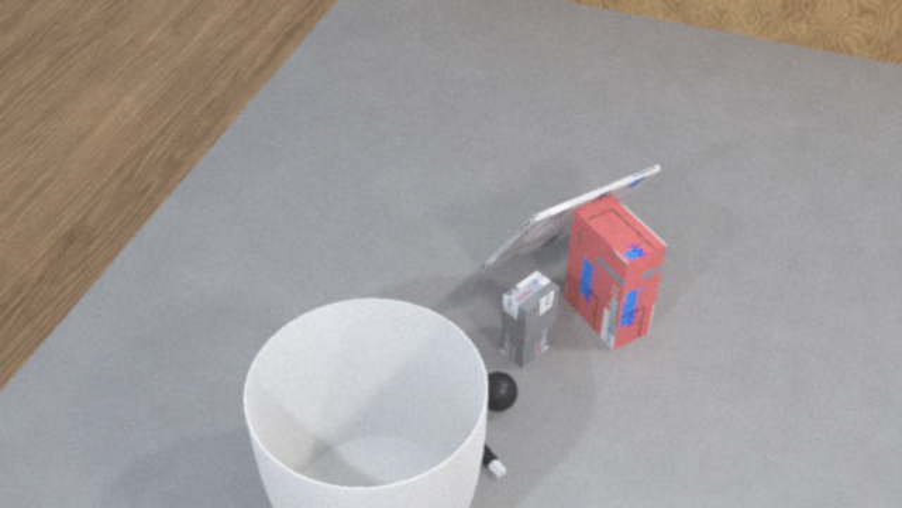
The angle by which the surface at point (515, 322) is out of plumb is 0°.
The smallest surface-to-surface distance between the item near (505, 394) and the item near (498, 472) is 36 mm.
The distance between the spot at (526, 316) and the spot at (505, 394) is 84 mm.
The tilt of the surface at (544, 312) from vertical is 0°.
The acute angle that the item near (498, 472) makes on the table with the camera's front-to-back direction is 34°.
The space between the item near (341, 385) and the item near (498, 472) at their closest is 28 mm.
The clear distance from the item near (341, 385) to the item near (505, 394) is 65 mm.
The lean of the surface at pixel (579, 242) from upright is 0°.
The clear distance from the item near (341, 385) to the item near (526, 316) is 132 mm.
